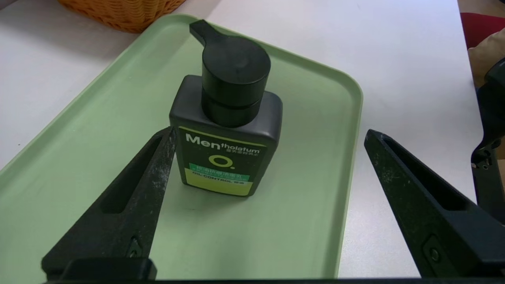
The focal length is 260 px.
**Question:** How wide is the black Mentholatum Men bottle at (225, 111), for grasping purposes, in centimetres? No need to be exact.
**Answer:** 6 cm

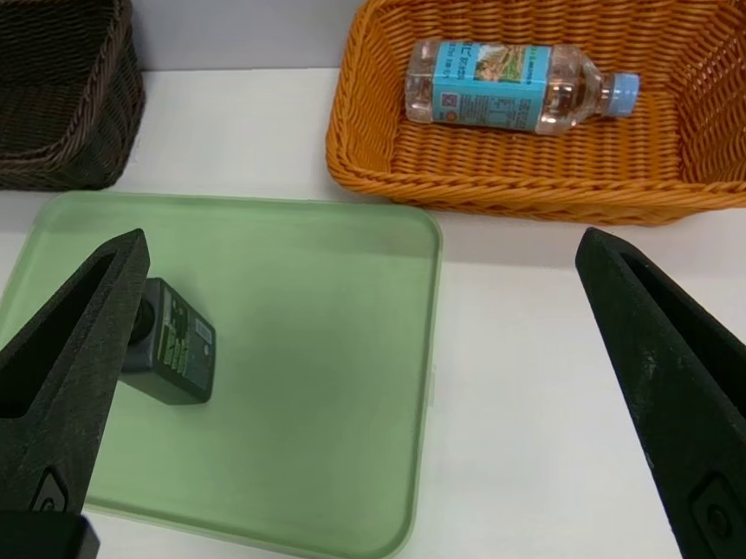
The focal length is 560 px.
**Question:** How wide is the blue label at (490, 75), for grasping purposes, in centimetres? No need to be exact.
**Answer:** 8 cm

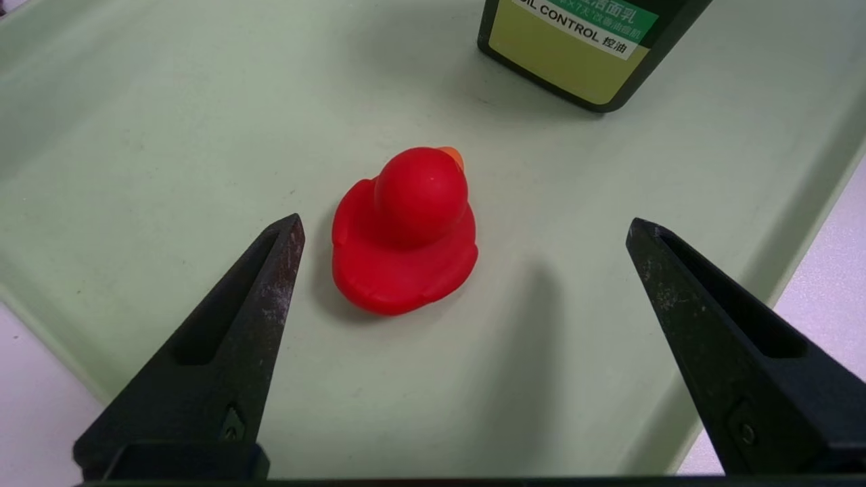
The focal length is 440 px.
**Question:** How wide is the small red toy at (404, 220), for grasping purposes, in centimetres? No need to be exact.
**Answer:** 4 cm

